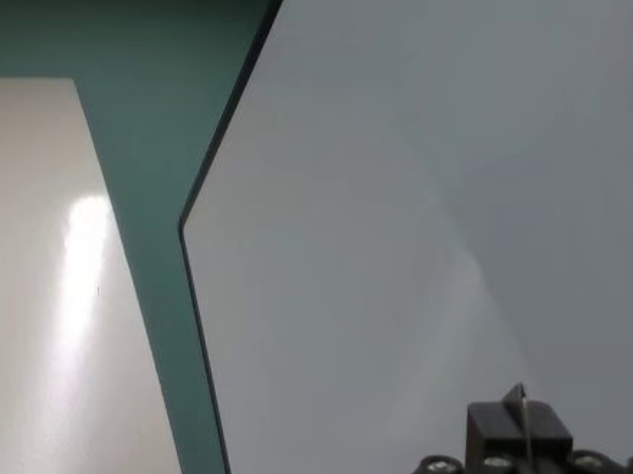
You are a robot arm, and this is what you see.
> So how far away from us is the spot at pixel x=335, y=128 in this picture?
Approximately 0.628 meters.
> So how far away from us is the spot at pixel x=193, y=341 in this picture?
Approximately 1.837 meters.
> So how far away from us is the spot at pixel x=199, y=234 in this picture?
Approximately 0.975 meters.
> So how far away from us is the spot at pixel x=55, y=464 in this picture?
Approximately 1.313 meters.
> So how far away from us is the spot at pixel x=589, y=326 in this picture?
Approximately 0.395 meters.
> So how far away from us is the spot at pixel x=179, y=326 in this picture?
Approximately 1.842 meters.
